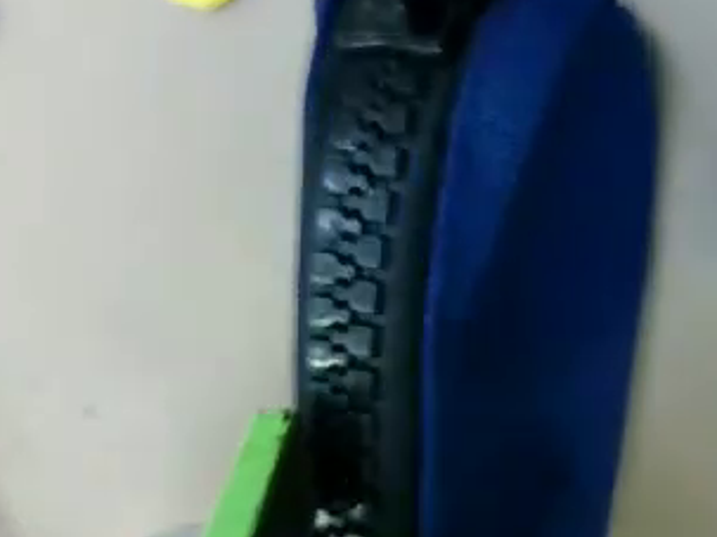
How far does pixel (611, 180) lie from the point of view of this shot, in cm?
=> 17.8 centimetres.
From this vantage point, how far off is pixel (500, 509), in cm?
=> 17.4 centimetres.
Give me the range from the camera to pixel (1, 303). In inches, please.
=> 11.6 inches.
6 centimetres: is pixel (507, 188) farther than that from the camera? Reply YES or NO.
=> YES.
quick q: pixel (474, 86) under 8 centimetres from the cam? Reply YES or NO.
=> NO.
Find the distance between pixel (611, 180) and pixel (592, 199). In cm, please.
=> 0.8 centimetres.
